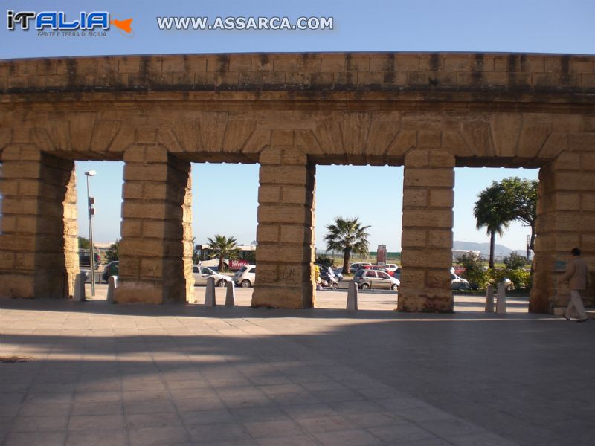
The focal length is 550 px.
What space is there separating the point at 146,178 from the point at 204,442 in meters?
11.1

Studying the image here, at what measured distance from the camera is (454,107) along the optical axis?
542 inches

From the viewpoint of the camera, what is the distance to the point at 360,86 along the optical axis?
1378 centimetres

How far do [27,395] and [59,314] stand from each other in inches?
277

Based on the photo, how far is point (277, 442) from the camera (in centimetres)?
435

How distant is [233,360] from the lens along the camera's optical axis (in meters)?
7.37

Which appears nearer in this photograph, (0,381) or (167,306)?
(0,381)

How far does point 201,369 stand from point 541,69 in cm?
1134

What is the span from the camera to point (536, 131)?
44.8 feet

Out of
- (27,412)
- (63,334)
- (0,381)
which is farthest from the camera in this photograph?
(63,334)

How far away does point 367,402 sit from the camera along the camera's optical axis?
5523mm

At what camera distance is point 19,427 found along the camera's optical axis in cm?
451

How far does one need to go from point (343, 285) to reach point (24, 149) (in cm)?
2645

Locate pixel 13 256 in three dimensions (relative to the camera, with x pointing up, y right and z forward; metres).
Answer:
(-0.91, -7.69, 14.99)

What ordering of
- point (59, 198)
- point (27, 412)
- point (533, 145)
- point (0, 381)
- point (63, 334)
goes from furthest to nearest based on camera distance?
point (59, 198) > point (533, 145) > point (63, 334) > point (0, 381) > point (27, 412)

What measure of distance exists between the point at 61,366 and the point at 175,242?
28.0ft

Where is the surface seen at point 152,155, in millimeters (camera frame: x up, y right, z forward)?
(1758, -3797, 14492)

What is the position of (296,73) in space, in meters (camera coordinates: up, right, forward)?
(3.79, -0.03, 14.04)

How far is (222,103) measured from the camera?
14.3 meters

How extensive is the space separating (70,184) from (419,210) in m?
10.2

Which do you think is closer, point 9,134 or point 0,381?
point 0,381

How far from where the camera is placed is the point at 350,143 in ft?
46.0

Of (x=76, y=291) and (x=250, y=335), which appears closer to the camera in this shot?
(x=250, y=335)
